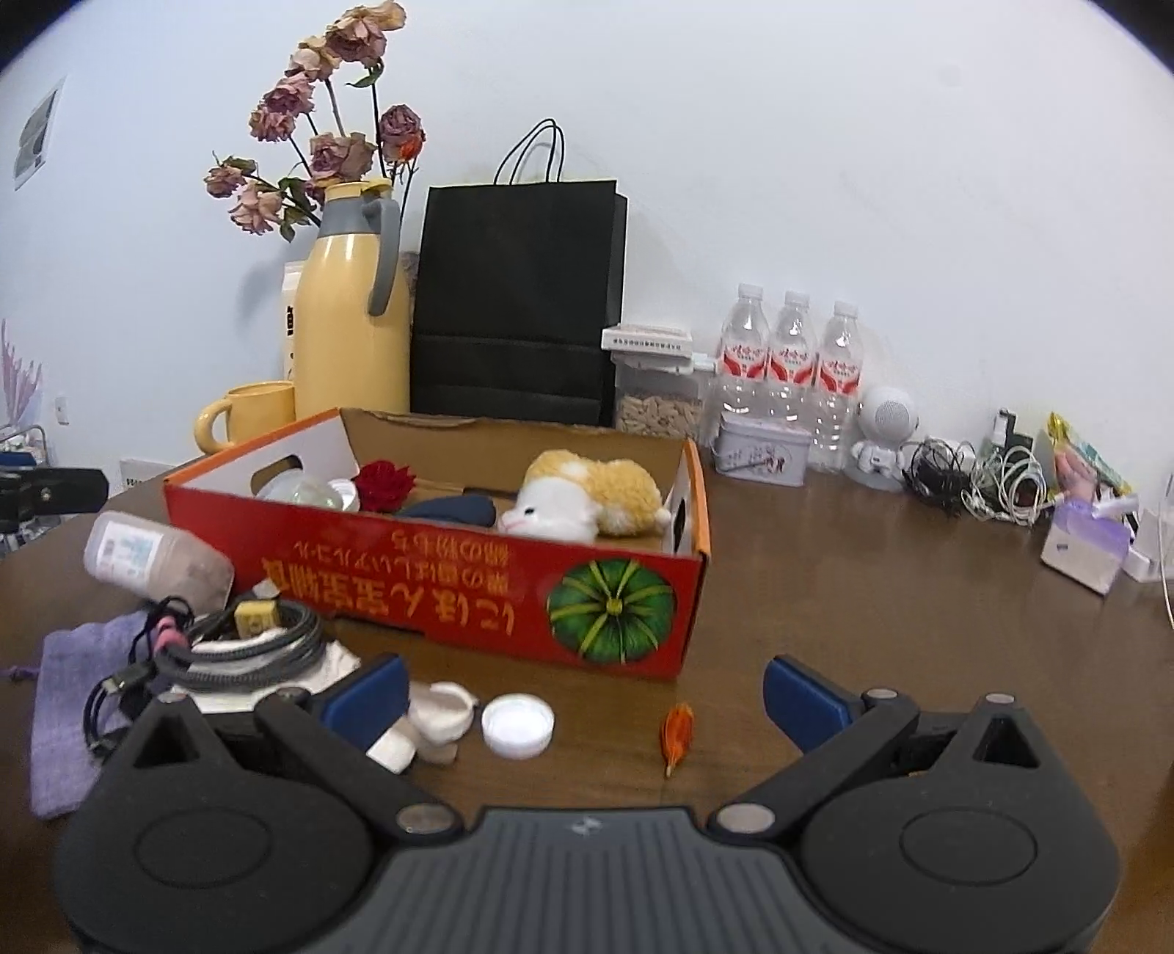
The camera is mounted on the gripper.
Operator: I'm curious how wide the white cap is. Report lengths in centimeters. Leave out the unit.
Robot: 3.0
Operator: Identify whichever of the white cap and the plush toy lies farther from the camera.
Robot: plush toy
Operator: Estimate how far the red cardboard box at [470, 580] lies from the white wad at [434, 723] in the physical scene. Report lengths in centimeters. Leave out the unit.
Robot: 7.1
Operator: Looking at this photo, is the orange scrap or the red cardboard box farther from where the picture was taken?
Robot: red cardboard box
